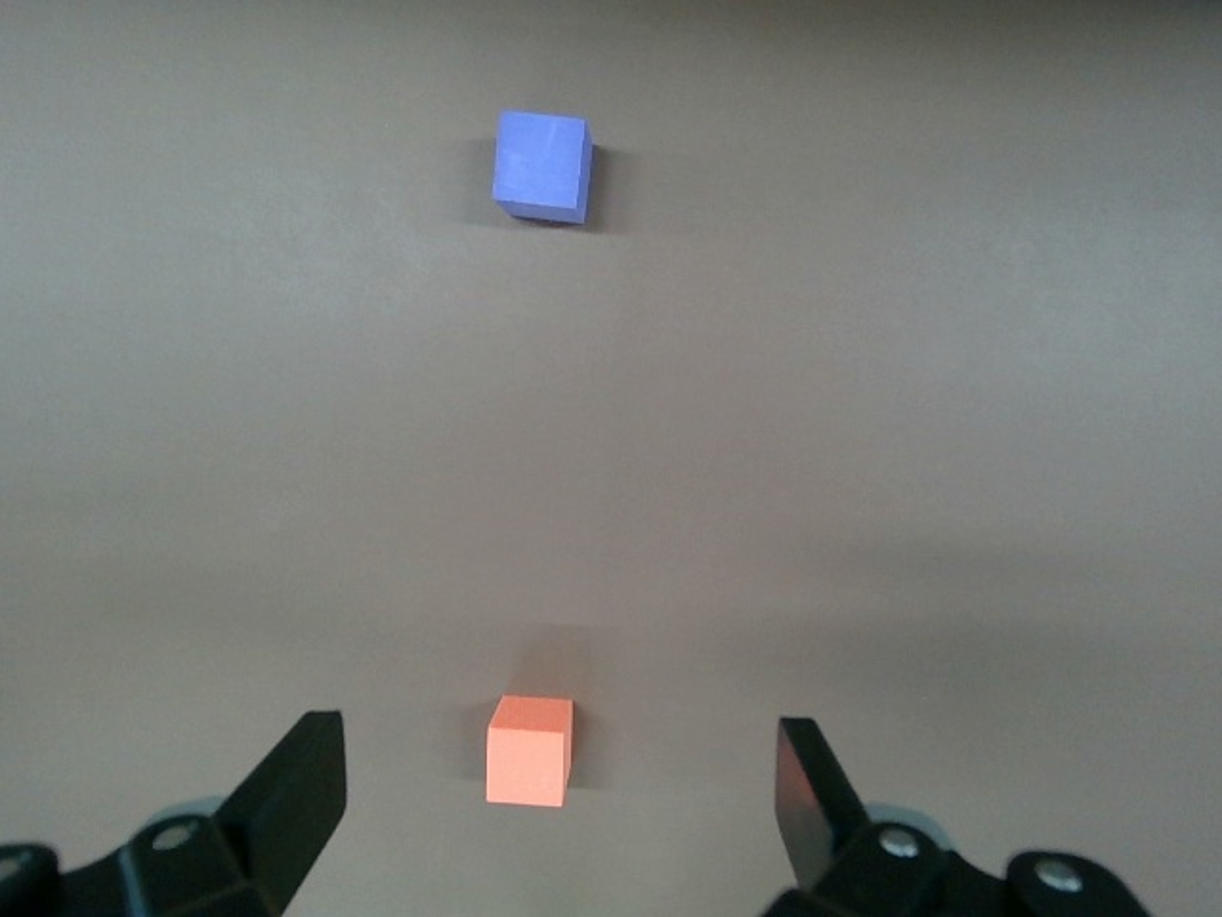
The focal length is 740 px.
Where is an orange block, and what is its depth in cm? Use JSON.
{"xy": [529, 749], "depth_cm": 57.3}
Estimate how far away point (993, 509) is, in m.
0.58
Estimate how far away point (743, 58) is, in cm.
54.4
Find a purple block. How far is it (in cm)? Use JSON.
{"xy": [545, 163], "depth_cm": 50.8}
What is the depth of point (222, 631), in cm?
63.0
